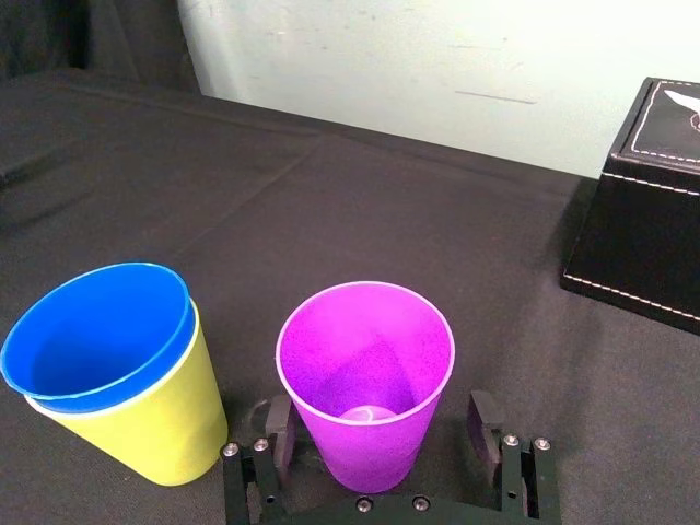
Which one is farther, camera-wise: the spot at pixel column 248, row 50 or the spot at pixel column 214, row 480?
=> The spot at pixel column 248, row 50
How far into the scene is the spot at pixel column 115, row 27, counting from the camera, in metres?
=> 0.753 m
What's the distance from my viewpoint to the spot at pixel column 184, row 428, in metres?
=> 0.170 m
